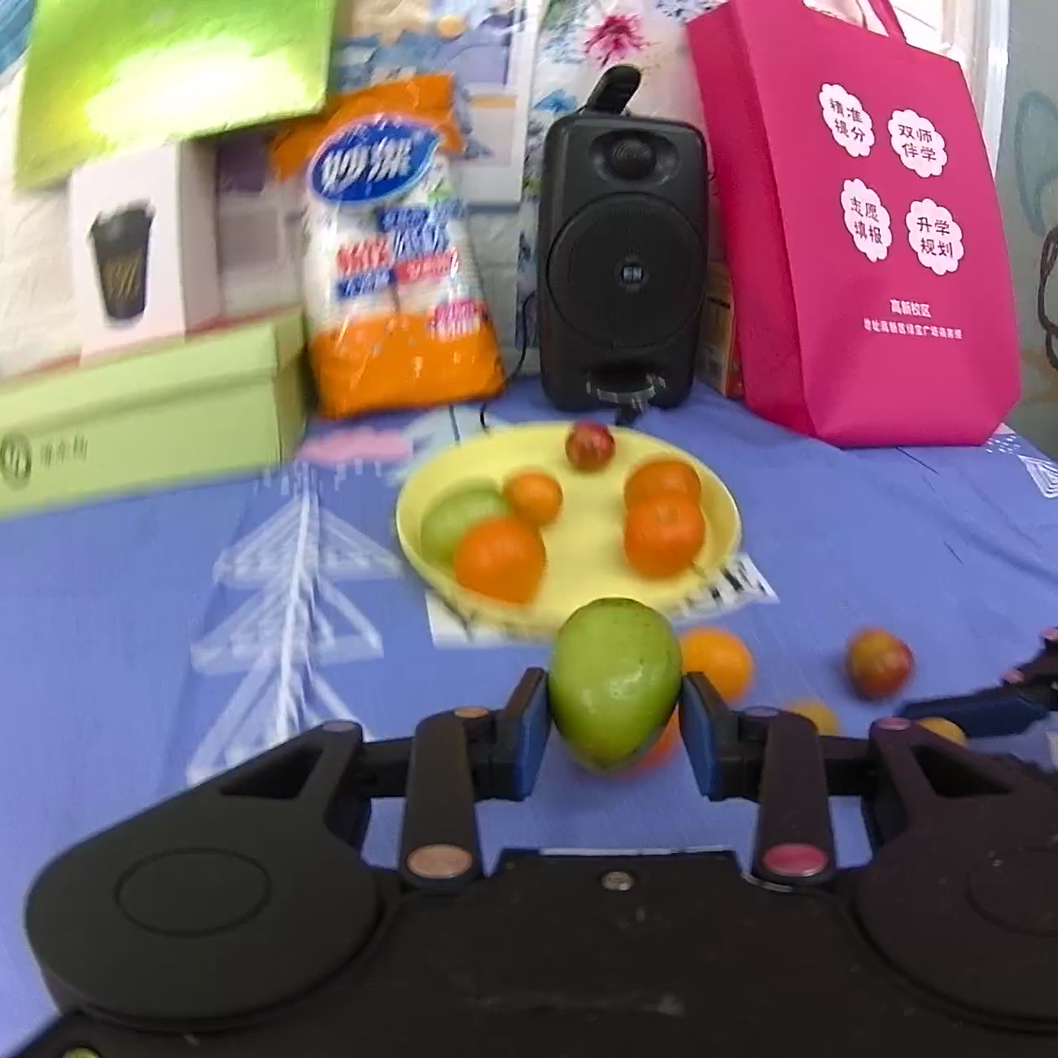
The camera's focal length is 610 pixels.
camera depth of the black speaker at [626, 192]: 14.9 inches.
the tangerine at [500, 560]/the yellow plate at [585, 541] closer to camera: The tangerine.
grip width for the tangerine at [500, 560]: 1.5 inches.
